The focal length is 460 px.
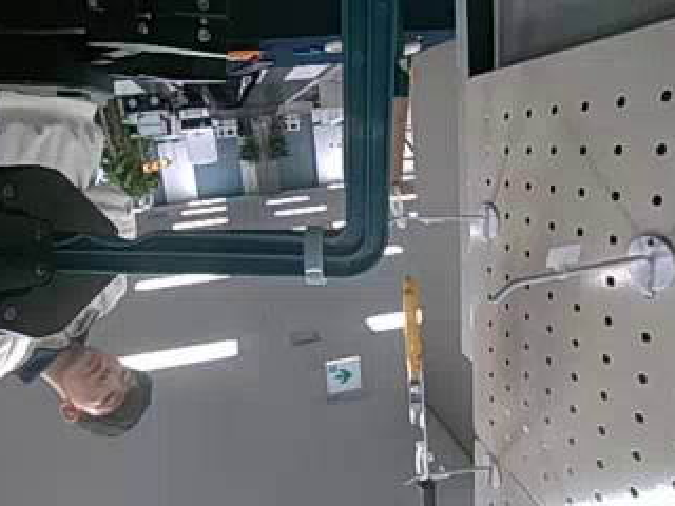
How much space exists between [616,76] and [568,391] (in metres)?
0.235

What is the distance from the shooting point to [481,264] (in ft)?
1.559

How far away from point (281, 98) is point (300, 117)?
1.639 feet

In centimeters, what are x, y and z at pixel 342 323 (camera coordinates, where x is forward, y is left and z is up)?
(362.4, -3.4, -56.0)

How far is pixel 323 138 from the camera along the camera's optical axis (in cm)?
736.6

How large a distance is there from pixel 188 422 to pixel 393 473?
135.3 centimetres

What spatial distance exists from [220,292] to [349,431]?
1810mm

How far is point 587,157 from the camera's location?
1.063 ft

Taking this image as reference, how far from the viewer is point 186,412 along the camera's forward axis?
3031 millimetres

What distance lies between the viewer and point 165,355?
342.0cm

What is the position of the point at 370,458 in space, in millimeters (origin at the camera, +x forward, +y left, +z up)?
(2721, -189, -1227)

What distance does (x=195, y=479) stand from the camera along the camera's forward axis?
2651mm

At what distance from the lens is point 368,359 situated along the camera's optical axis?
3.307 metres

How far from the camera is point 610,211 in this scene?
311mm

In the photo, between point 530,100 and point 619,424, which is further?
point 530,100

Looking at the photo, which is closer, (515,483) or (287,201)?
(515,483)

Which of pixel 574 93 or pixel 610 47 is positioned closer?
pixel 610 47
